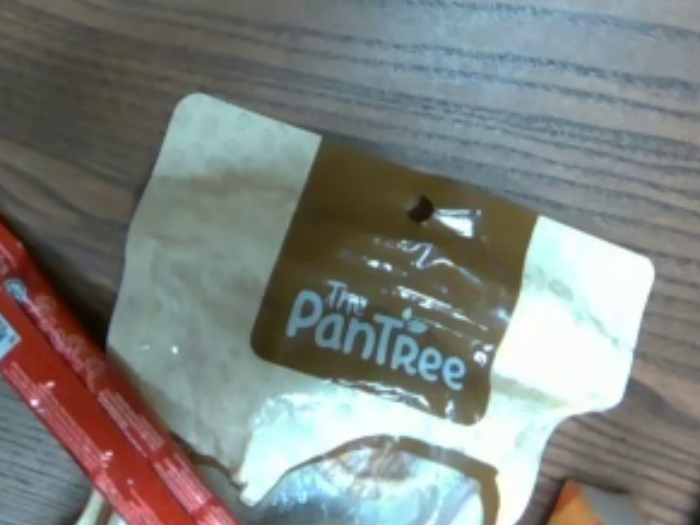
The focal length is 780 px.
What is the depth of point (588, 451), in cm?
25.3
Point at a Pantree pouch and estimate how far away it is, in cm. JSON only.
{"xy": [369, 323], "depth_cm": 22.0}
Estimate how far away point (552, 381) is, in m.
0.228
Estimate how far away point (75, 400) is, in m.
0.226
